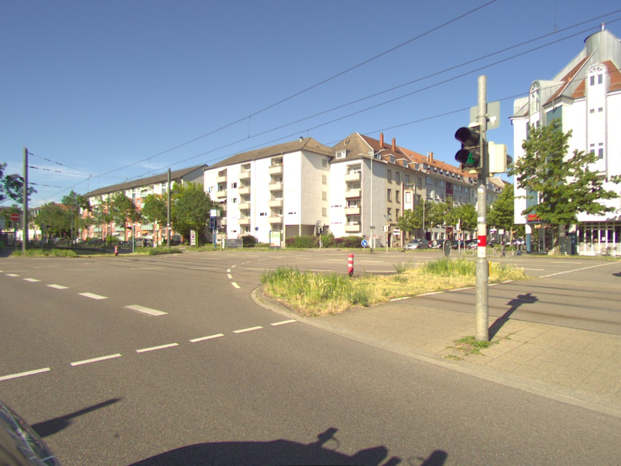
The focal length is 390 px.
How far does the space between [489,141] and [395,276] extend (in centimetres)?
931

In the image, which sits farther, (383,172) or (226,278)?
(383,172)

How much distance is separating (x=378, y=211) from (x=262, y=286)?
5489 centimetres

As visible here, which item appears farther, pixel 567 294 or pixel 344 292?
pixel 567 294

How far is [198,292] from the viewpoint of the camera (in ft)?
33.5

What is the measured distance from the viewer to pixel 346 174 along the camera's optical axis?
62.8m

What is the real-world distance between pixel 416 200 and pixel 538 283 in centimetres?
6366

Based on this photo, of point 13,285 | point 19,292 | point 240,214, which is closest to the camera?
point 19,292

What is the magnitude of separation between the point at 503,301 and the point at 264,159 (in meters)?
59.8

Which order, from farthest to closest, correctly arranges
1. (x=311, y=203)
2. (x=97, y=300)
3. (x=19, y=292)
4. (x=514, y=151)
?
1. (x=311, y=203)
2. (x=514, y=151)
3. (x=19, y=292)
4. (x=97, y=300)

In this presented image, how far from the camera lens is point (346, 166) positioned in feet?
205

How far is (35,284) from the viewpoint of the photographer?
1321cm

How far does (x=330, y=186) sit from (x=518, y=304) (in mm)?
57515

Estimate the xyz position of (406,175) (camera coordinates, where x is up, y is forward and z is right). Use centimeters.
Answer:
(1026, 7095, 1771)

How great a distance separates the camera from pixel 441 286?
34.8ft

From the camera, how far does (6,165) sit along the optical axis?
41.2 m

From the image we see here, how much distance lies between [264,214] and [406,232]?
85.3 ft

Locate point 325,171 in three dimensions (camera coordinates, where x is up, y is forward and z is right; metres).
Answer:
(9.99, 64.32, 2.59)

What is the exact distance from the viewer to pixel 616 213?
1267 inches

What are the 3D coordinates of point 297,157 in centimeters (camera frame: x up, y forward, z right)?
(1152, 6045, -208)

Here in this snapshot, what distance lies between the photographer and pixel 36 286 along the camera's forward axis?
12595 mm

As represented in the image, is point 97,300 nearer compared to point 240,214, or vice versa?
point 97,300

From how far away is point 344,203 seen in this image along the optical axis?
62684 millimetres
